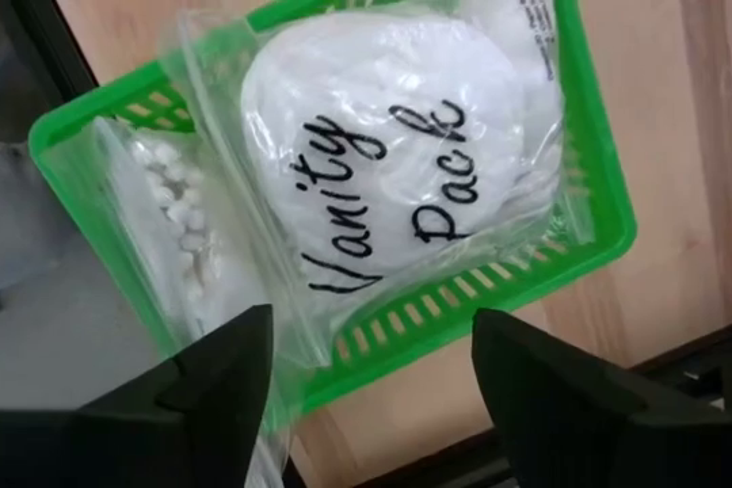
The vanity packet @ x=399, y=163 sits 3.9 centimetres from the gripper's fingertips.
